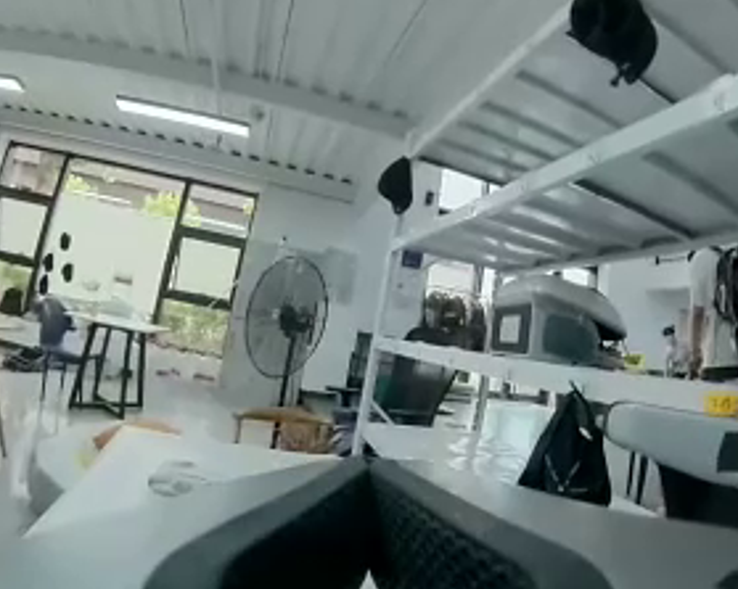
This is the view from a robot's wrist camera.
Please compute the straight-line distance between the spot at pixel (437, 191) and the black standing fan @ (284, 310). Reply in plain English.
Straight line: 3.69 m.
